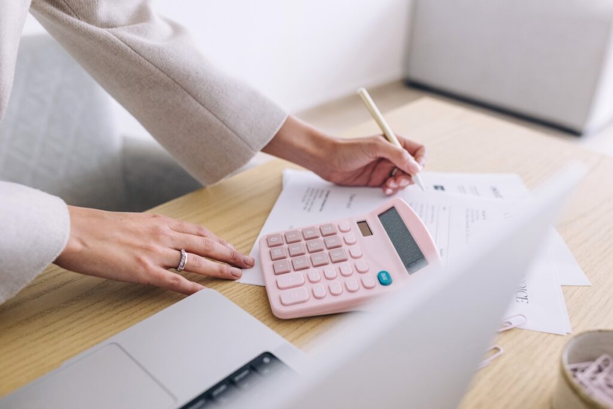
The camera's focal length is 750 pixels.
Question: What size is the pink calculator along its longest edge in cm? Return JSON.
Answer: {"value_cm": 14.5}

